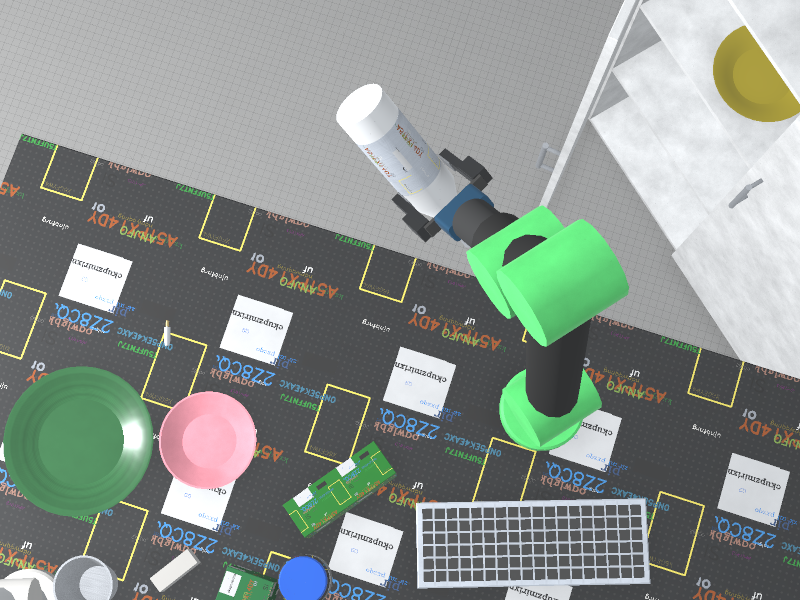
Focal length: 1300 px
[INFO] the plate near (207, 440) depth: 6.7 feet
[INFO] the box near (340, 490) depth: 6.4 feet
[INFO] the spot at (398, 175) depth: 6.0 feet
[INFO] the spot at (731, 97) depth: 7.6 feet
